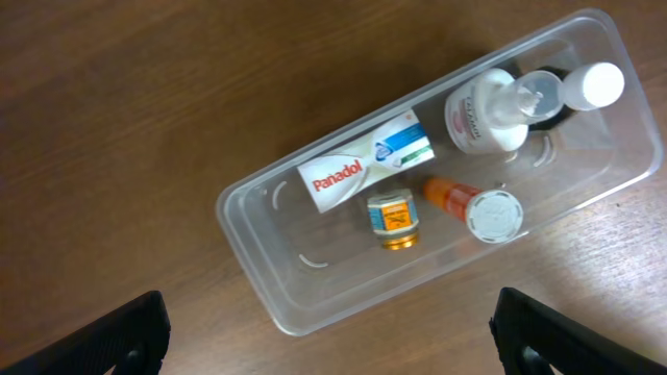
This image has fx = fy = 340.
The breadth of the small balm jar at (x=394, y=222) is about 43 mm.
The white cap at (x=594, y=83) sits 224 mm from the camera.
